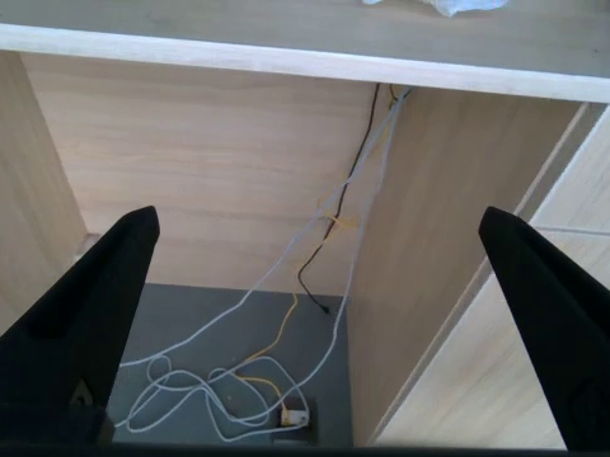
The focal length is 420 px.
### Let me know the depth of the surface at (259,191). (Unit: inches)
41.4 inches

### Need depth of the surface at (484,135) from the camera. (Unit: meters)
0.531 meters

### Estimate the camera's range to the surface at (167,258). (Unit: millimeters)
1248 millimeters

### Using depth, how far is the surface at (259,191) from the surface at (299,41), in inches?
30.1 inches

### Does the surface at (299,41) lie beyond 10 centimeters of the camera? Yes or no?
Yes

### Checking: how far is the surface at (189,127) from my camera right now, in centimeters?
93.2 centimeters

